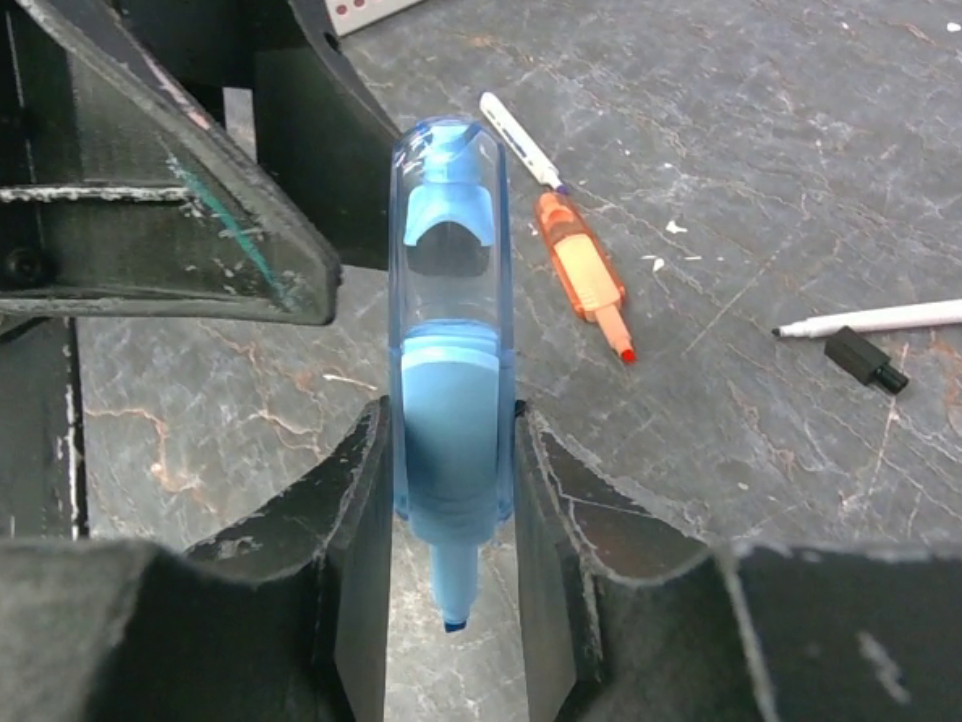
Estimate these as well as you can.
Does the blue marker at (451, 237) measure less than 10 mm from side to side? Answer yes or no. No
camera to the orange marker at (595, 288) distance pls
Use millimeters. I'd say 347 mm.
